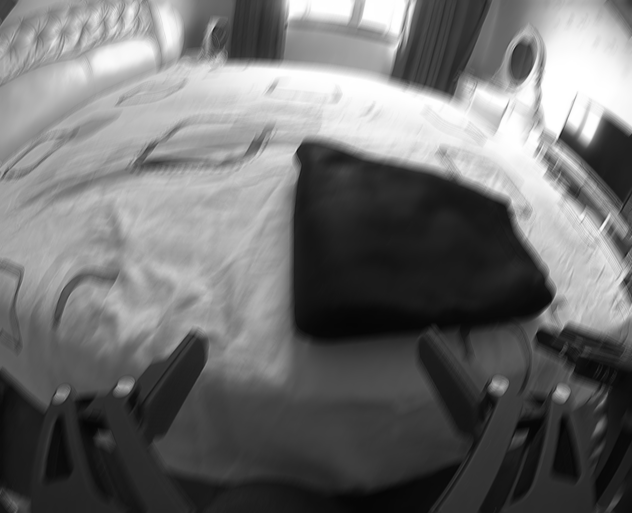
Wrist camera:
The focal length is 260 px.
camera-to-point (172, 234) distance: 23.1 centimetres.
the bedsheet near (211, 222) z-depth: 25.0 centimetres.
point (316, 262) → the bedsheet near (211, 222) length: 13.5 centimetres.
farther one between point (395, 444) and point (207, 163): Point (207, 163).
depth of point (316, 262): 17.7 centimetres.
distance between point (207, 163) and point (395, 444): 40.2 centimetres.
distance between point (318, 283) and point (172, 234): 16.3 centimetres.
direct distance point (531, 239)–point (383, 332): 38.2 centimetres.
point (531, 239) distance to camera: 34.2 centimetres.
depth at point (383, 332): 17.4 centimetres.
